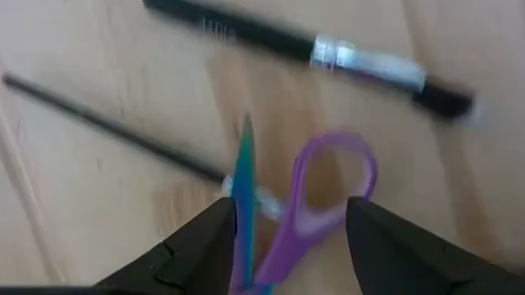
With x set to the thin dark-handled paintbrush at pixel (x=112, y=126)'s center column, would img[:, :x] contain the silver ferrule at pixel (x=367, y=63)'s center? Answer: no
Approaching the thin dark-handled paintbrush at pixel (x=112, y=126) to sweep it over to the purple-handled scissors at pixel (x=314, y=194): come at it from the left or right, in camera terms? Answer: left
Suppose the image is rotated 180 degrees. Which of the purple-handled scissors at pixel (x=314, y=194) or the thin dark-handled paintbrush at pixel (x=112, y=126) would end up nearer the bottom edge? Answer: the thin dark-handled paintbrush
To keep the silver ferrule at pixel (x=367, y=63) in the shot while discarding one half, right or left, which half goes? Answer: left
